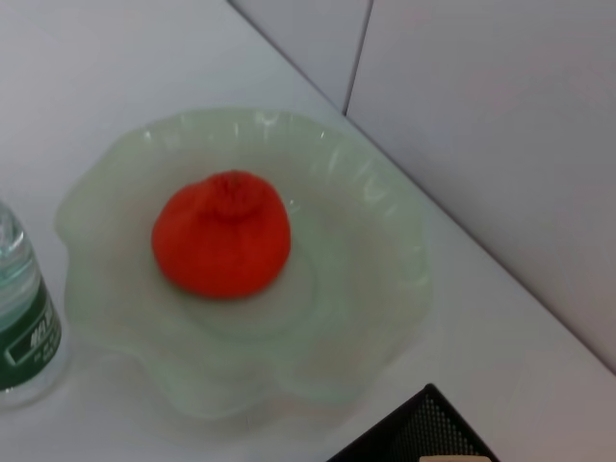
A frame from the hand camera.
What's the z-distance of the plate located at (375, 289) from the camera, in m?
0.381 m, roughly.
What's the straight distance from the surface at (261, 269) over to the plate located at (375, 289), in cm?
8.1 cm or so.
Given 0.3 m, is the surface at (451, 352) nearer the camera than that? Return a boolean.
False
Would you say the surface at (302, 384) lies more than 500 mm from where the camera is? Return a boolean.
False
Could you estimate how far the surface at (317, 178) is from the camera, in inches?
Maybe 16.0 in.
